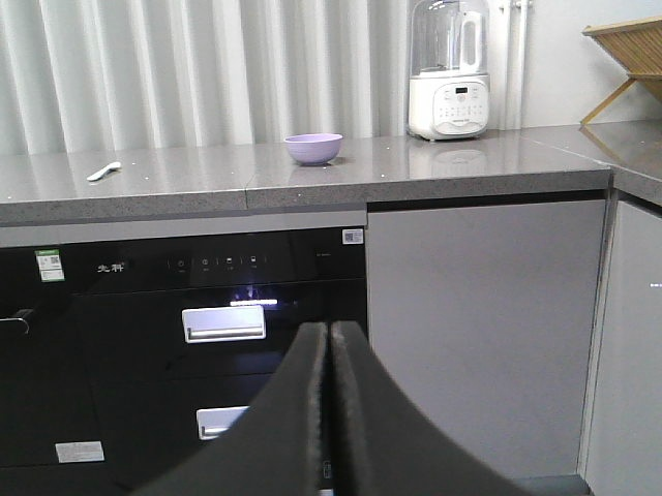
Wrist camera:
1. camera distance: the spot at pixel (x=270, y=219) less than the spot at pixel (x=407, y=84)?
Yes.
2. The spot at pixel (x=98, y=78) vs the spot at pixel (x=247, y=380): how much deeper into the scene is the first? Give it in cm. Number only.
43.7
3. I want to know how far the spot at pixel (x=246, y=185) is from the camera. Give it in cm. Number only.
98.1
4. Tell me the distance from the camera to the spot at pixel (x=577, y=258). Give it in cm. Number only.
101.5
